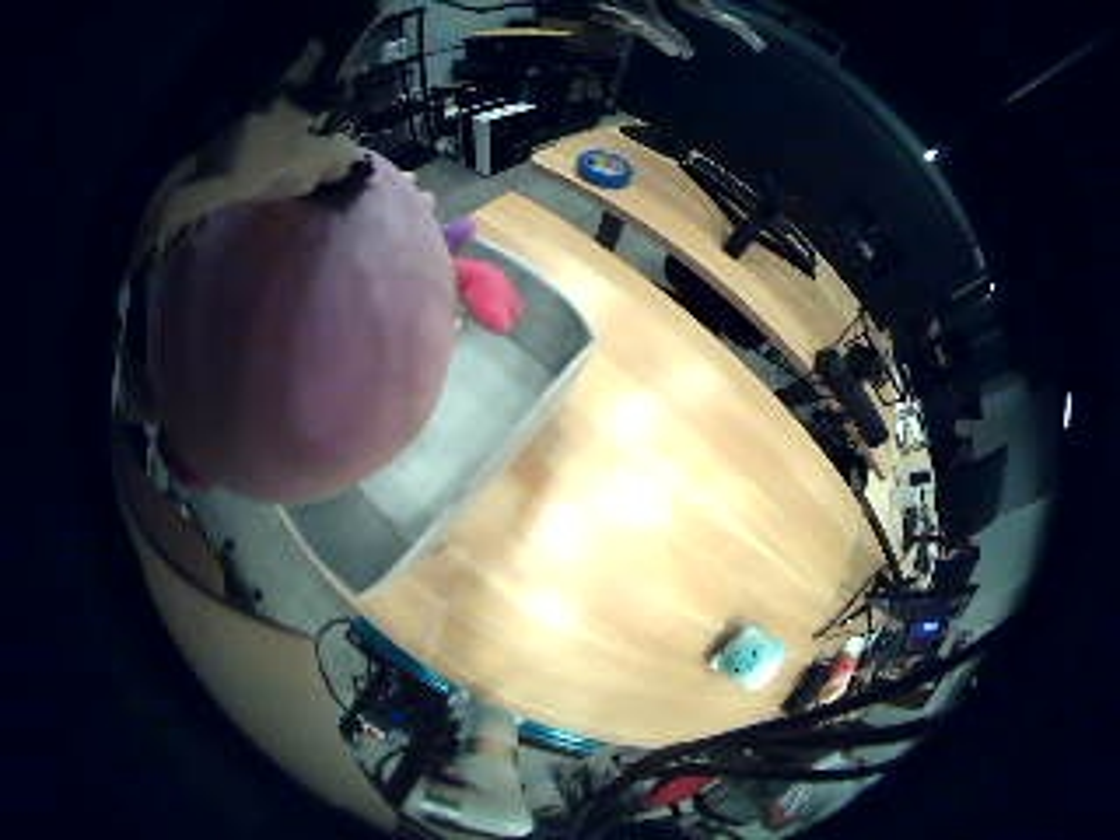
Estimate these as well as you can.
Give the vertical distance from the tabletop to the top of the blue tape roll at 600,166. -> 9.5 cm.
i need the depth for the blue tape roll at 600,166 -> 48.6 cm.
